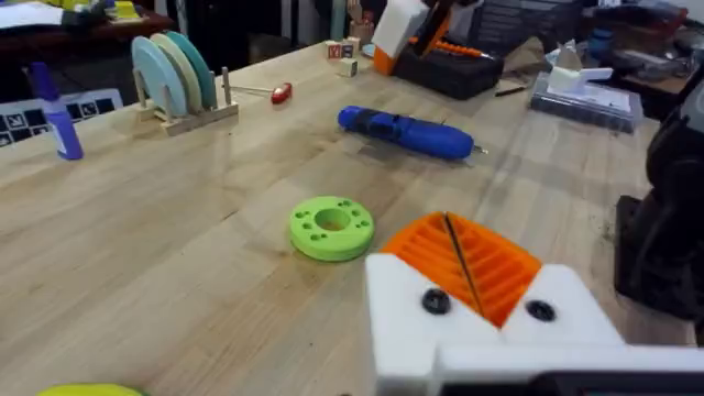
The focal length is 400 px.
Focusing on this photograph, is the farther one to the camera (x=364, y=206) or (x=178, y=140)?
(x=178, y=140)

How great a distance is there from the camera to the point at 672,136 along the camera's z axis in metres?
0.35

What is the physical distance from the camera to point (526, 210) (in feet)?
1.66

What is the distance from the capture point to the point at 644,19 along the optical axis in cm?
131.7

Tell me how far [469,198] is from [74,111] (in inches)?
57.17

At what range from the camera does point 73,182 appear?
46.4cm

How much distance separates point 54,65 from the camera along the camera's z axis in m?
1.30

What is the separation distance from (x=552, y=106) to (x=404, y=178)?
0.43 metres

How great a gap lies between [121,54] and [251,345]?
1.50 metres

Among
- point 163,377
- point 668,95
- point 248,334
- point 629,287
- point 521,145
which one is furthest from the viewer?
point 668,95

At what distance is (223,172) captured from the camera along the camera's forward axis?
0.51 meters

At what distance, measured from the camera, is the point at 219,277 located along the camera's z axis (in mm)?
368

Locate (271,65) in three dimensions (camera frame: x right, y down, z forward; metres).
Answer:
(-0.166, -0.291, 0.853)

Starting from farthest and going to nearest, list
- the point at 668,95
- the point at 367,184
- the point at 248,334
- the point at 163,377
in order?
the point at 668,95 → the point at 367,184 → the point at 248,334 → the point at 163,377

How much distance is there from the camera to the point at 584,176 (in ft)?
1.95

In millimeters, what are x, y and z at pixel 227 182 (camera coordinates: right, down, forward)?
(-149, -25, 491)

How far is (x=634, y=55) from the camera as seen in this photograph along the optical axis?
1.21 m

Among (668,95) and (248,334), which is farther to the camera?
(668,95)

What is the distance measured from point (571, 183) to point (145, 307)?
1.826 feet

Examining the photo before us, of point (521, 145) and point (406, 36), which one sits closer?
point (406, 36)

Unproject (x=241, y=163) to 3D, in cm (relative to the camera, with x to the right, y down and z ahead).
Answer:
(-14.2, -5.1, 53.0)

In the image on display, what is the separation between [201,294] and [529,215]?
38.8cm

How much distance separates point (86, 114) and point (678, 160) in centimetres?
164.8
